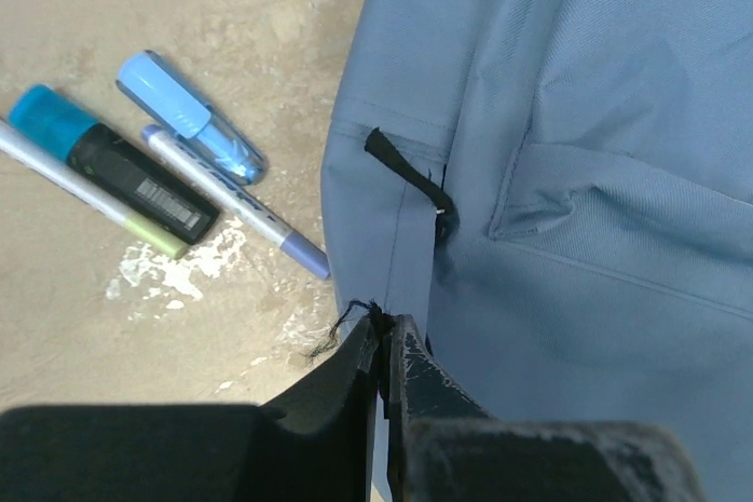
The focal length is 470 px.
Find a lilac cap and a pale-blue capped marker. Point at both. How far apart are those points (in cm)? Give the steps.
Lilac cap: pixel (305, 255), depth: about 25.4 cm
Pale-blue capped marker: pixel (190, 117), depth: about 23.7 cm
Gap in the image plane: about 9.1 cm
Depth gap = 25.4 - 23.7 = 1.7 cm
Straight-line distance = sqrt(gap in the image plane^2 + depth gap^2) = sqrt(9.1^2 + 1.7^2) = 9.3 cm
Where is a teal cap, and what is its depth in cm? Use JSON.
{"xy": [51, 120], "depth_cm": 22.5}
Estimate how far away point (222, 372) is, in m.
0.26
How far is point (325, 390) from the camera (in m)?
0.09
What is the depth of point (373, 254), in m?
0.21
